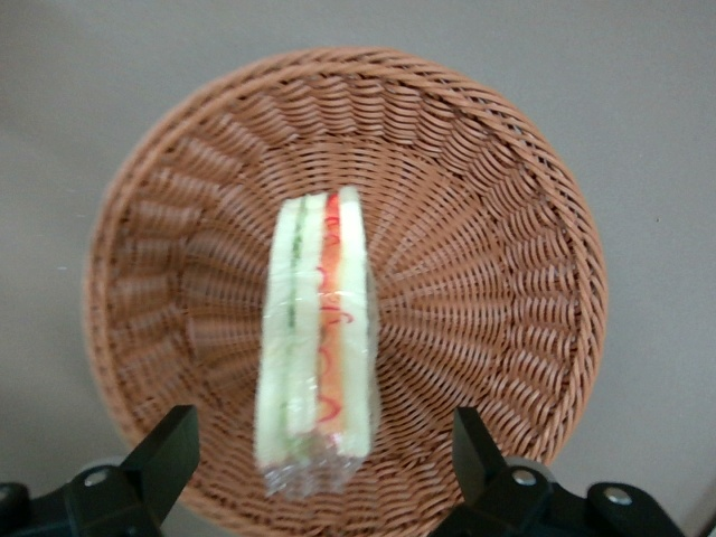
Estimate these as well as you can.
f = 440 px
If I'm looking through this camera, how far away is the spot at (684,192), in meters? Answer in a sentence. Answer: Looking through the camera, the spot at (684,192) is about 0.290m away.
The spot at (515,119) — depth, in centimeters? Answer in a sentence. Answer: The range from the camera to the spot at (515,119) is 22.6cm.
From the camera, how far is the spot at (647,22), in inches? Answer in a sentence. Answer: Seen from the camera, the spot at (647,22) lies at a depth of 10.9in.
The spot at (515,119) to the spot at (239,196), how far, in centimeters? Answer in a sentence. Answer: As the crow flies, the spot at (515,119) to the spot at (239,196) is 16.8cm.
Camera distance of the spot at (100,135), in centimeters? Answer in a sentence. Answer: Seen from the camera, the spot at (100,135) lies at a depth of 28.3cm.
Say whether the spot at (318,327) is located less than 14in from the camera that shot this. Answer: Yes.
